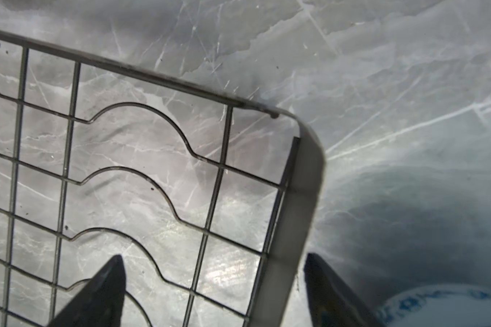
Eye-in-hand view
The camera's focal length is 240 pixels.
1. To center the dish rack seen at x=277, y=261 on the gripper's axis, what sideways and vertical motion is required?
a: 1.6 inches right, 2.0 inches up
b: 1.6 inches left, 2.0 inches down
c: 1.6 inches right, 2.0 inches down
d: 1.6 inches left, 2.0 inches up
c: 1.6 inches right, 2.0 inches down
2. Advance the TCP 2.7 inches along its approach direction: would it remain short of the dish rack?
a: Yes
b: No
b: No
